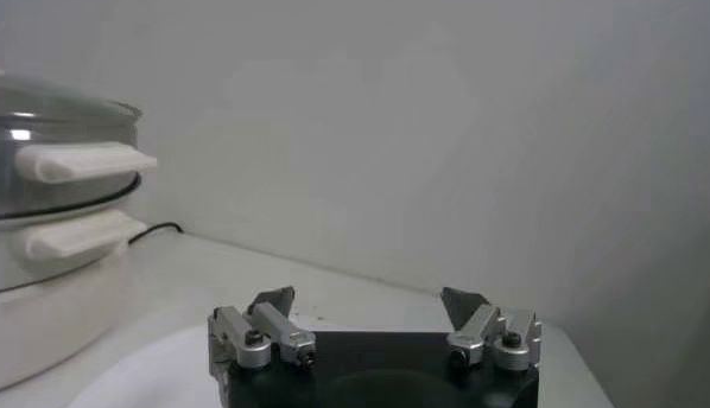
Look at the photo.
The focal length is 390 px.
<question>What's the distance to the spot at [588, 272] from the camera position? Answer in mm.</question>
<answer>565</answer>
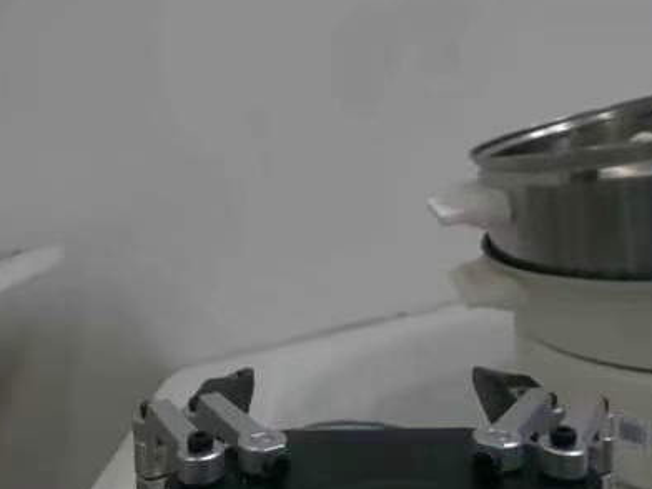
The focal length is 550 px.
<question>What's the distance to the spot at [627, 103] from the camera position? Answer in mm.</question>
<answer>466</answer>
